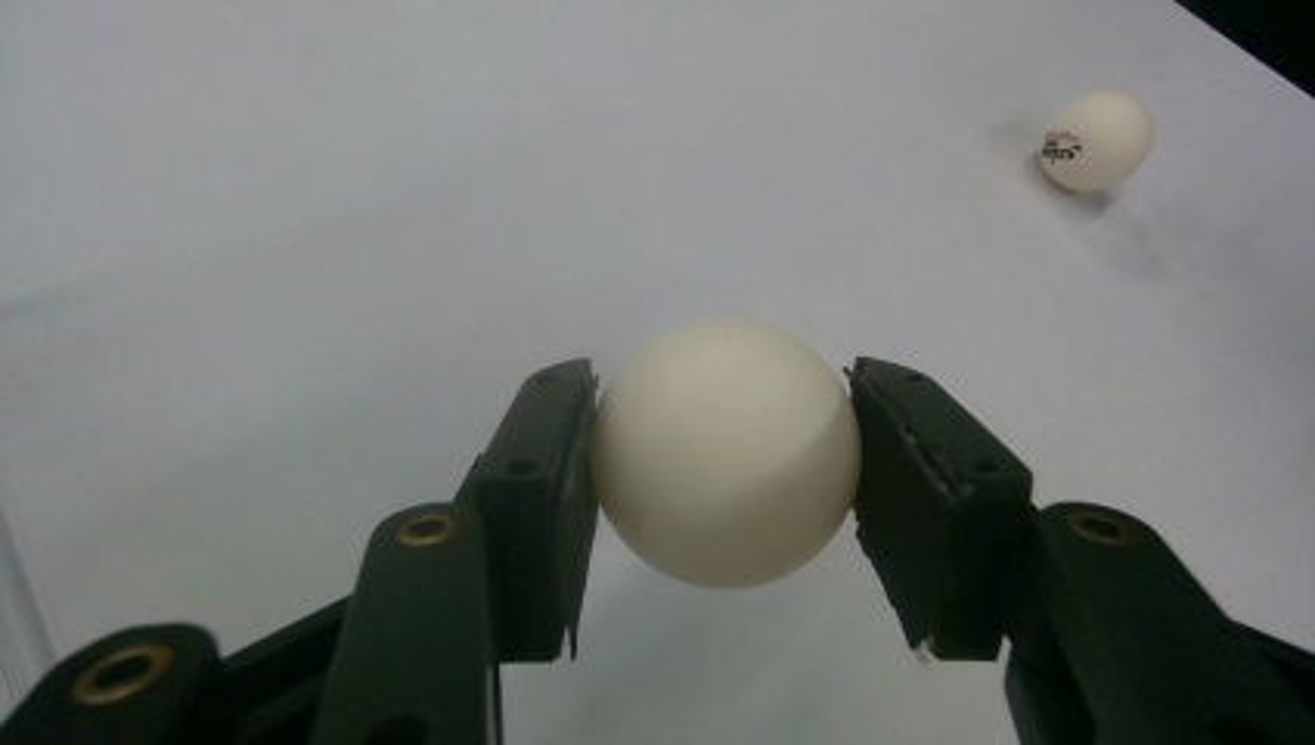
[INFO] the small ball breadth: 0.039 meters.
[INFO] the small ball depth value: 0.267 meters.
